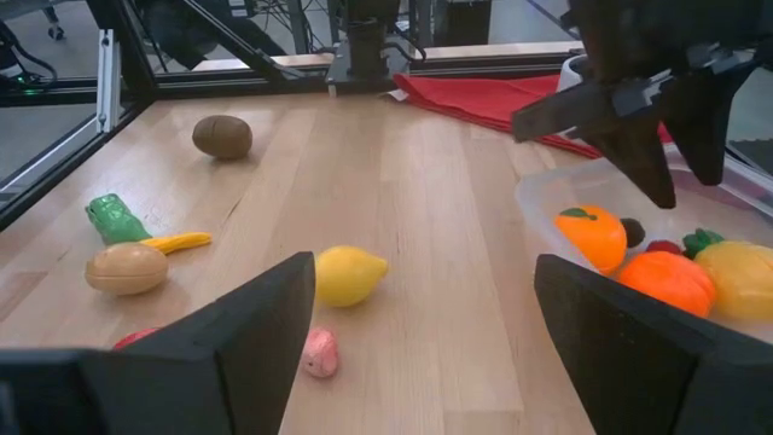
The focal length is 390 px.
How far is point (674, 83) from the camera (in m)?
0.24
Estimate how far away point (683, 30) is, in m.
0.22
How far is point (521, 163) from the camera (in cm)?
42.5
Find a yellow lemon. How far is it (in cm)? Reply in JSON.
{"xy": [350, 270], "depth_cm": 27.2}
